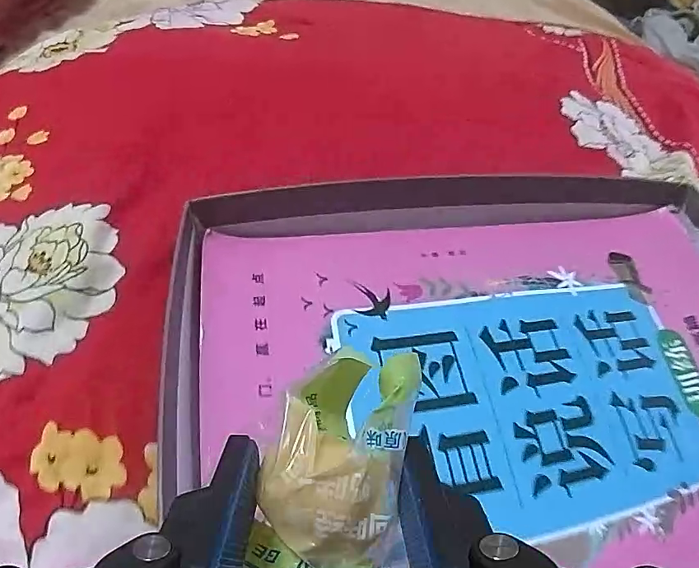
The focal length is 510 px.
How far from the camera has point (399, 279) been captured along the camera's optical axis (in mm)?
242

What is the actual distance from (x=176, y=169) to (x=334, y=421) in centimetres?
22.9

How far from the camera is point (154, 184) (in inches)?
10.95

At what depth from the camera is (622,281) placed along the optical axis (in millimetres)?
250

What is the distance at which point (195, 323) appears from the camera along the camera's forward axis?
0.208 metres

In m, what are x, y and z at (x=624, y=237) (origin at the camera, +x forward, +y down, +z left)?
(0.270, -0.030, -0.163)

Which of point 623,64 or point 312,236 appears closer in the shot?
point 312,236

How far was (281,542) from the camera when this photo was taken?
9.4 centimetres

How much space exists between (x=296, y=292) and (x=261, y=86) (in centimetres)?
20.5

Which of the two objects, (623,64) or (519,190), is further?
(623,64)

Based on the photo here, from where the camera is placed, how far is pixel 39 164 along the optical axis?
28.7 cm

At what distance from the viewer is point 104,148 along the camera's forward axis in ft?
0.981

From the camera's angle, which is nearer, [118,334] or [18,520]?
[18,520]

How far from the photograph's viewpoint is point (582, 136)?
35.3 centimetres

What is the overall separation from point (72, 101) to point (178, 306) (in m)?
0.256

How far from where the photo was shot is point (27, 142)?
0.304 meters

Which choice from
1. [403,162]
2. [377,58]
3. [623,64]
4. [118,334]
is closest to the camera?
[118,334]

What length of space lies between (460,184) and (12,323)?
231mm

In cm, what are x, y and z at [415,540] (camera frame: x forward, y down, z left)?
(8.2, 4.5, -1.2)

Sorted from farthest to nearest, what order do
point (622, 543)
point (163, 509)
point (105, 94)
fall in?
1. point (105, 94)
2. point (622, 543)
3. point (163, 509)

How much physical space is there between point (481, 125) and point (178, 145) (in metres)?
0.209

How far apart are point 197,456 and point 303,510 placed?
0.095 metres

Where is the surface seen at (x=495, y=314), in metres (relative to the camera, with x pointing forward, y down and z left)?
(0.230, 0.014, -0.068)
